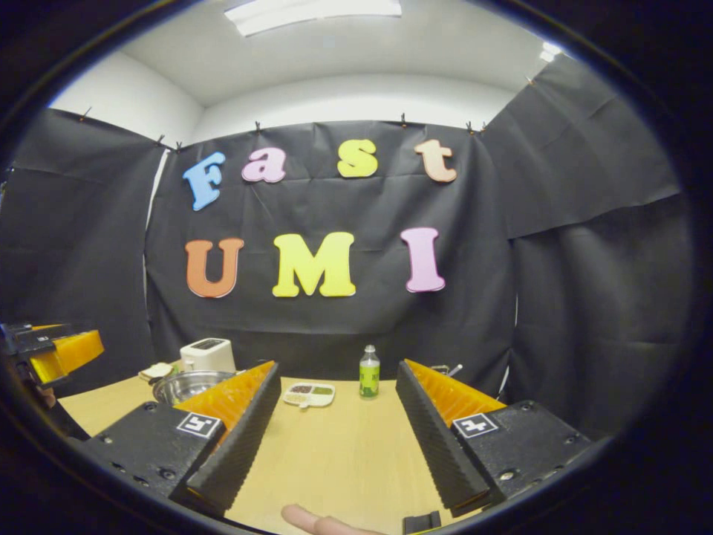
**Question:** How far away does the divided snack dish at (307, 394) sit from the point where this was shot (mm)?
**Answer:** 626 millimetres

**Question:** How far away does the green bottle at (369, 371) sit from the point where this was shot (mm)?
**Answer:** 621 millimetres

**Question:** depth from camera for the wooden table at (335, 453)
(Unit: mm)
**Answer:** 347 millimetres

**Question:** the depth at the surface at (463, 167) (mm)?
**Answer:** 947 millimetres

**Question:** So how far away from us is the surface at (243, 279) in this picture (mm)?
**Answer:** 967 millimetres

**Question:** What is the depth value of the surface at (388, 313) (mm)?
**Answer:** 922 millimetres

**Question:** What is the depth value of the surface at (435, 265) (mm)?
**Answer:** 934 millimetres

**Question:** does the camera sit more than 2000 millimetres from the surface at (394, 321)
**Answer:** nope

